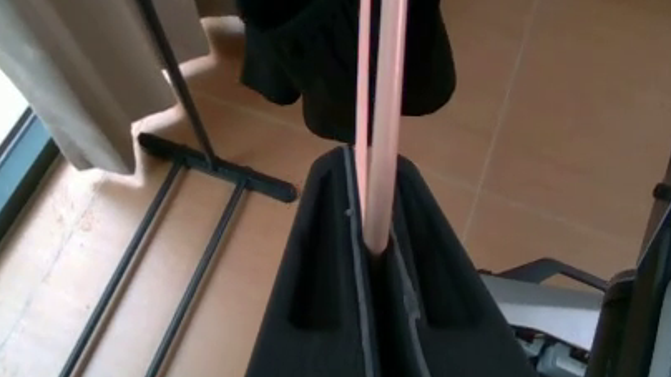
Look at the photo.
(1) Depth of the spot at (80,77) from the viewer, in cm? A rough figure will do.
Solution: 97 centimetres
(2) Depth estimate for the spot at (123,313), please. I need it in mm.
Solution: 1134 millimetres
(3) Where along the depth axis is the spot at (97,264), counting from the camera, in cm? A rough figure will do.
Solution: 118 centimetres
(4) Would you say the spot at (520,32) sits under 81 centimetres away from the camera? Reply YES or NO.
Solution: NO
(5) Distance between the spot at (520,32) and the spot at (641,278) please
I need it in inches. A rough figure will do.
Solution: 49 inches
